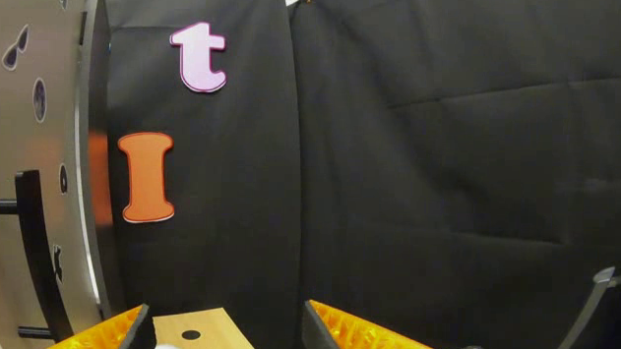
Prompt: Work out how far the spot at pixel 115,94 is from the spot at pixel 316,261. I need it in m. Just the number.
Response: 0.941

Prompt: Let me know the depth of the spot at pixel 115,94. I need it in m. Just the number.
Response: 0.784

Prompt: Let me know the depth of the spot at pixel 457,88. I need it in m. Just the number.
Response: 0.678

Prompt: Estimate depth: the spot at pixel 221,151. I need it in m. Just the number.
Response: 0.990

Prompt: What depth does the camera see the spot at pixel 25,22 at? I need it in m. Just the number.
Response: 0.139

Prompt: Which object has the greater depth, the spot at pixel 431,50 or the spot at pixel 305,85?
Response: spot at pixel 305,85

